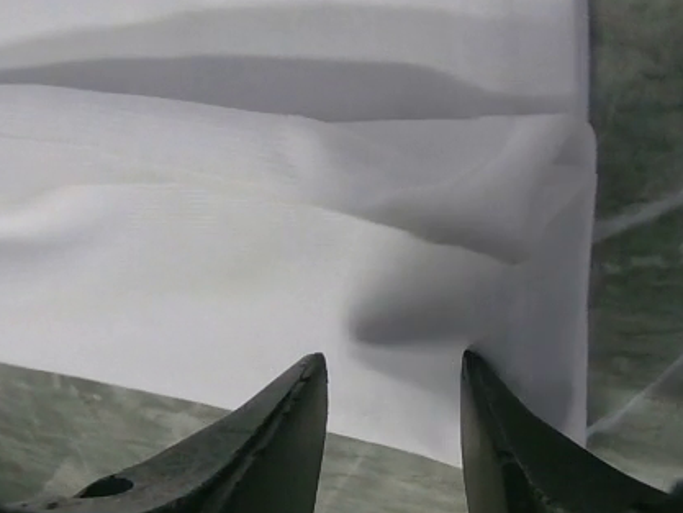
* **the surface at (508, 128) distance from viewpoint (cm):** 10
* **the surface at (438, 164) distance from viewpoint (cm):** 11
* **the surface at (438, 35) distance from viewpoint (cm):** 10
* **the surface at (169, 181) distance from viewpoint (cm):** 14
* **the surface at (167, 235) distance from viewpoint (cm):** 15
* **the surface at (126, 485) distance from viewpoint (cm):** 8
